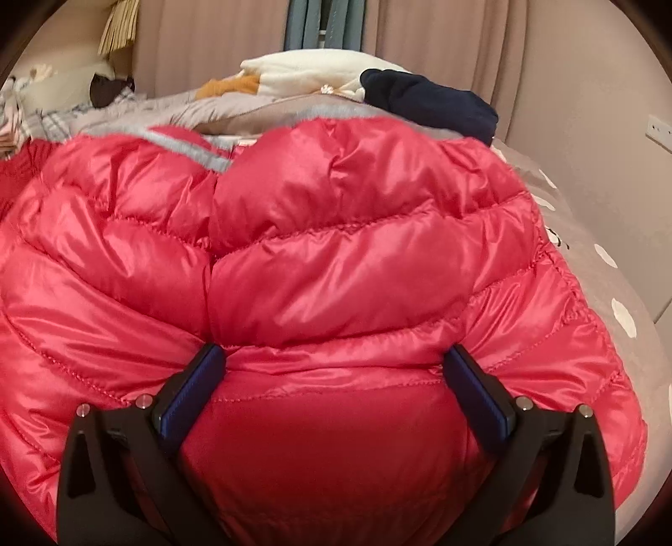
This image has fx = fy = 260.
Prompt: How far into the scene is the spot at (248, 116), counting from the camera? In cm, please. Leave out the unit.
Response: 41.3

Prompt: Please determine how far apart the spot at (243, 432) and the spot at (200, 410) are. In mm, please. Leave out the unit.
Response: 19

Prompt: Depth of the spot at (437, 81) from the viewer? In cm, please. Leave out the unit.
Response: 96.7

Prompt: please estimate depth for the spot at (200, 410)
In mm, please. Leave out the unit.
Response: 77

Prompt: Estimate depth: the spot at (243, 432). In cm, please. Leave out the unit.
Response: 7.6

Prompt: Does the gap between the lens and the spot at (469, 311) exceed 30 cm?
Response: no

